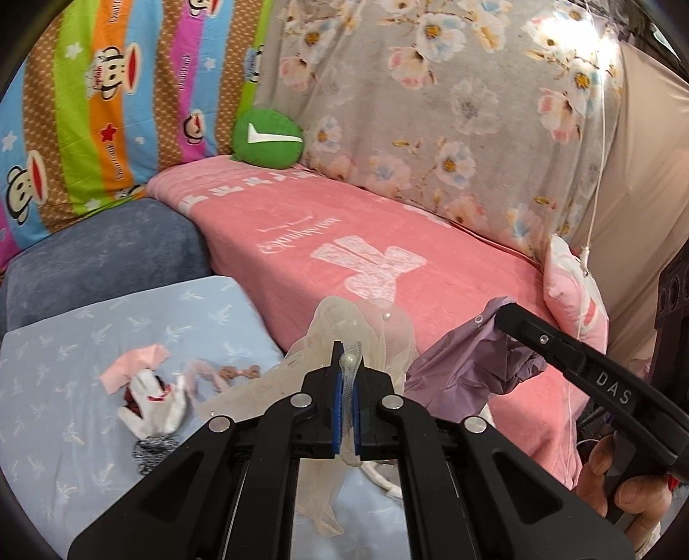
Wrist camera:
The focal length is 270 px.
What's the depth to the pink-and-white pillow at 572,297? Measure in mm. 512 millimeters
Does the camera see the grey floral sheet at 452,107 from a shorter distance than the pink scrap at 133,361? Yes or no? no
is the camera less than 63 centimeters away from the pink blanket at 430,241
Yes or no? no
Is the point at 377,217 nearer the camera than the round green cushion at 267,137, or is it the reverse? the point at 377,217
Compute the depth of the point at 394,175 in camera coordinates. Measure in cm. 100 centimeters
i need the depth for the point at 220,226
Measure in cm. 63 centimeters
